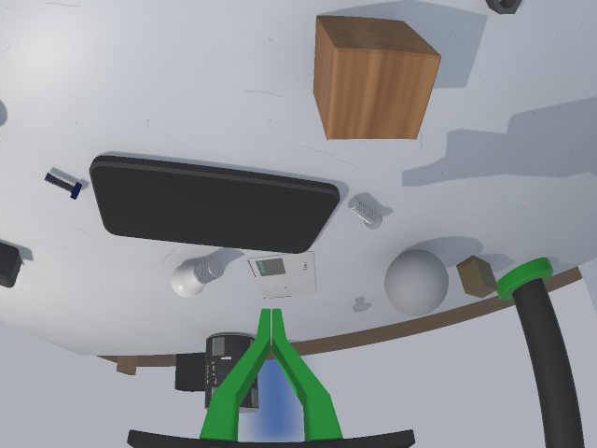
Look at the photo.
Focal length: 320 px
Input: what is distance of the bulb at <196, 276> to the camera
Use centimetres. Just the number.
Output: 23.2
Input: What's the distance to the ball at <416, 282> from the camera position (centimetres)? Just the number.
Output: 23.3
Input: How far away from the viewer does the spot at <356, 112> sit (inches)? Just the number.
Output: 4.2
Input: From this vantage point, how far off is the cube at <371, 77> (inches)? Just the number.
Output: 3.8
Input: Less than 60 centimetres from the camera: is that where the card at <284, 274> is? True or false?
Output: true
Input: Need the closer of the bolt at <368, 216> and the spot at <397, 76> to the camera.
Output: spot at <397, 76>
